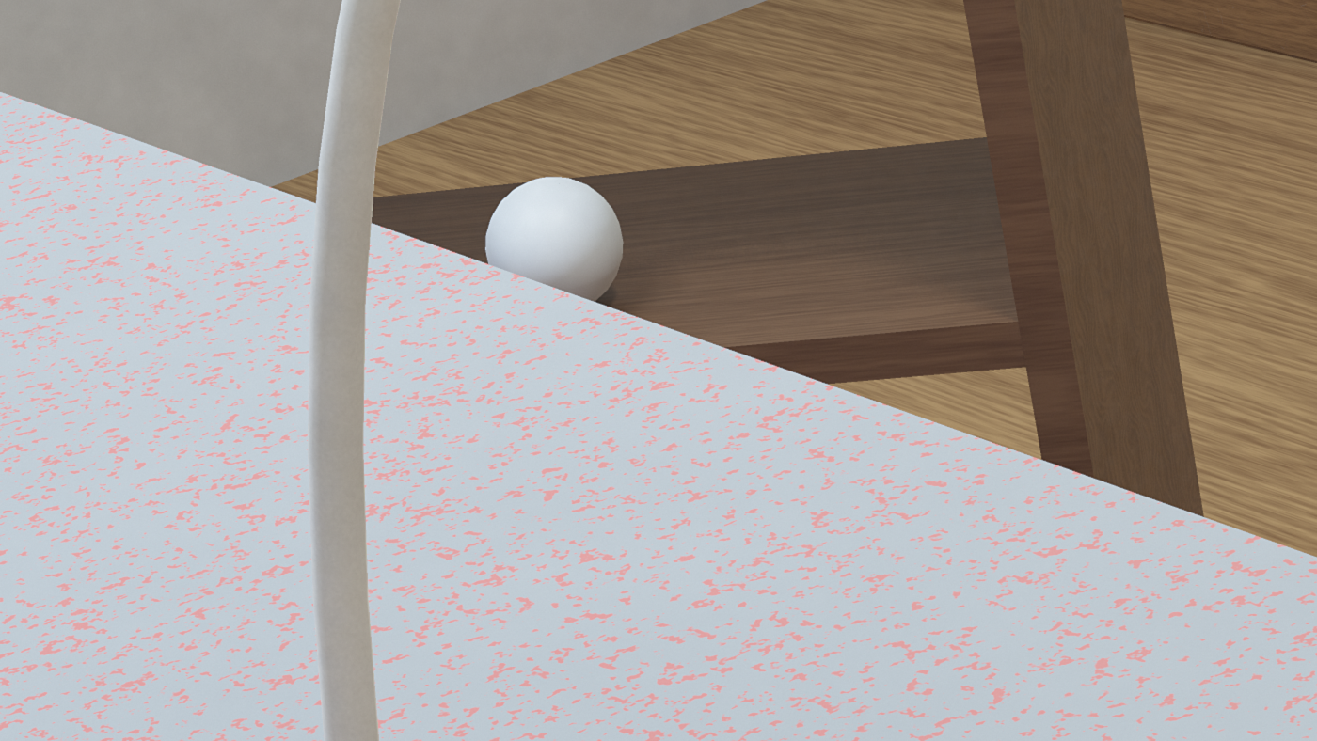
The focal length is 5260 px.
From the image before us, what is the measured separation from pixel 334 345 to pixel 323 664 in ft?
0.16

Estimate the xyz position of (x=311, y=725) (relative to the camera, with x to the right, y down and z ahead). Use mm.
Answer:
(-71, 73, 1081)

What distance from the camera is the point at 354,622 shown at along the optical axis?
77.0 cm

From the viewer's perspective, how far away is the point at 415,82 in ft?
13.01

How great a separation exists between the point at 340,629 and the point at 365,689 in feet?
0.04

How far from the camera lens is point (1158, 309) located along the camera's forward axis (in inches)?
77.65

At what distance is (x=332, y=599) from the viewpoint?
76.8 cm

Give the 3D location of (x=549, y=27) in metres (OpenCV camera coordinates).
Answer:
(-0.083, -0.262, 4.018)

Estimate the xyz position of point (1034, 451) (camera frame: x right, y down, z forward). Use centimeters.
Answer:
(22.8, 4.9, 319.3)

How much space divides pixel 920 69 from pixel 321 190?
3159mm

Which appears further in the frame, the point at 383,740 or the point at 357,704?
the point at 383,740

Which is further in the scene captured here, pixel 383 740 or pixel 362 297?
pixel 383 740

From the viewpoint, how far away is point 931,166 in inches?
77.42

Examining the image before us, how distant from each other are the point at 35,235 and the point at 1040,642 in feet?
1.43

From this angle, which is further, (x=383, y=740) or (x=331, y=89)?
(x=383, y=740)

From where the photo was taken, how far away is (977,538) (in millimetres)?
1106

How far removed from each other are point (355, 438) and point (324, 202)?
1.40 inches

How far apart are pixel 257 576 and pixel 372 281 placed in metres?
0.18

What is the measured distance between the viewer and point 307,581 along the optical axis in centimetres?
115.1

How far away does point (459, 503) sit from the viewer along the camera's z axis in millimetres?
1176

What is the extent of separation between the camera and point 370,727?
776 mm
